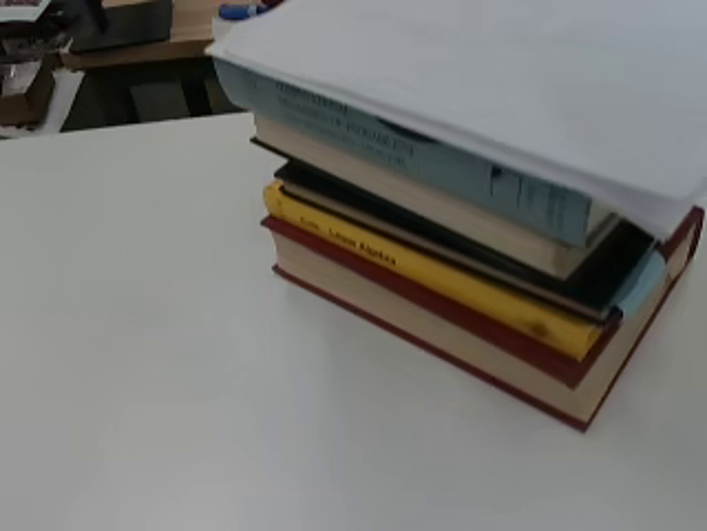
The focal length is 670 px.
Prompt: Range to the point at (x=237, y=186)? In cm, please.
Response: ~58.9 centimetres

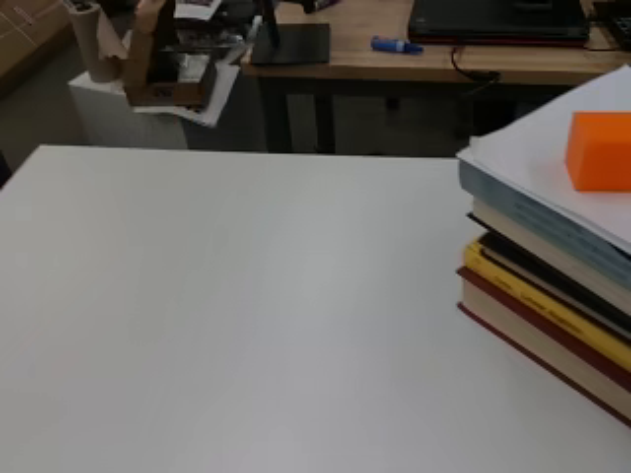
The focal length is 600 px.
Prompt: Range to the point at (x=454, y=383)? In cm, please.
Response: ~50.7 centimetres

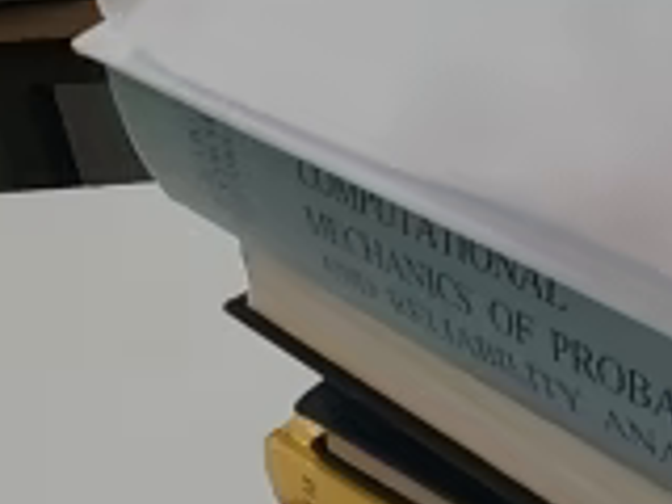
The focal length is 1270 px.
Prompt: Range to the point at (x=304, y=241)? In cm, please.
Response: ~21.3 centimetres

